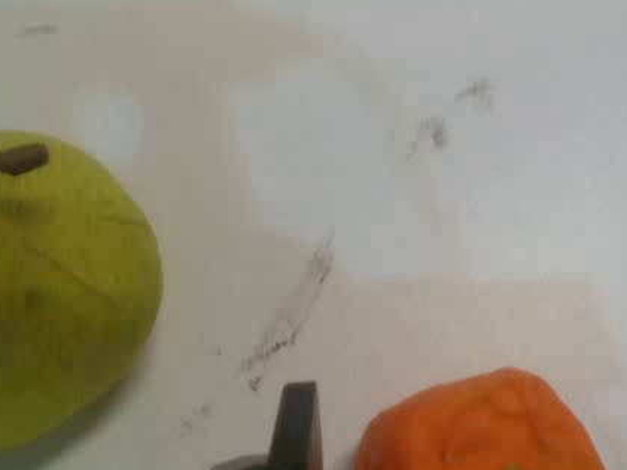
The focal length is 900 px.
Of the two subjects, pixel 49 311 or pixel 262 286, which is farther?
pixel 262 286

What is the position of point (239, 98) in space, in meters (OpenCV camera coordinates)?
(-0.023, -0.043, 0.283)

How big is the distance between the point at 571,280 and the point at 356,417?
0.07 metres

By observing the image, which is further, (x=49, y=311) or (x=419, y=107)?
(x=419, y=107)

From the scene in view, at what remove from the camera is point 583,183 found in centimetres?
27.1

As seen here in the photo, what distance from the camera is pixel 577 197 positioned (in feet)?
0.89

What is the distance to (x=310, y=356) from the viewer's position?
255mm

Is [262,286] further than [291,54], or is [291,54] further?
[291,54]

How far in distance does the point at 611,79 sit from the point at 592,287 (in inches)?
2.75

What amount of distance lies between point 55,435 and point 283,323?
0.225 feet

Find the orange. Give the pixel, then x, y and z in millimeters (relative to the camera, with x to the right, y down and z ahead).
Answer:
[484,460], at (37, 49, 192)

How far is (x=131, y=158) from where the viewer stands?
277mm

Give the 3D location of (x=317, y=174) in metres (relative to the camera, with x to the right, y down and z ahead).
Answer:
(0.001, -0.018, 0.274)

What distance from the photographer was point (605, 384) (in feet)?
0.82

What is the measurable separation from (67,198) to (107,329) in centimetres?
3.2

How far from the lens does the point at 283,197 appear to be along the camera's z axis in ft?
0.89

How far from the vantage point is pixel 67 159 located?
0.707ft

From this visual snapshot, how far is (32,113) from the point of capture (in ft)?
0.93
